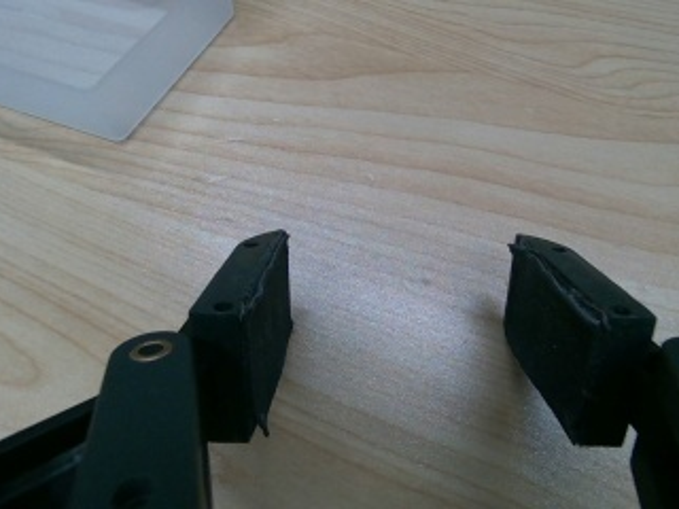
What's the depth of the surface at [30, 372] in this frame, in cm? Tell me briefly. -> Measured from the camera, the surface at [30, 372] is 10.5 cm away.
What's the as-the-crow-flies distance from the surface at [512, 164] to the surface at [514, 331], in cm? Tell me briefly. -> The surface at [512, 164] and the surface at [514, 331] are 5.5 cm apart.
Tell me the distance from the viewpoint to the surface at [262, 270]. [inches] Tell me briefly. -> The estimated depth of the surface at [262, 270] from the camera is 3.0 in.
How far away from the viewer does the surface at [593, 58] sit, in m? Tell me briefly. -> From the viewpoint of this photo, the surface at [593, 58] is 0.152 m away.
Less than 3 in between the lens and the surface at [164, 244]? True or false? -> False.
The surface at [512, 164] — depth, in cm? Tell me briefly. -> Relative to the camera, the surface at [512, 164] sits at a depth of 13.0 cm.
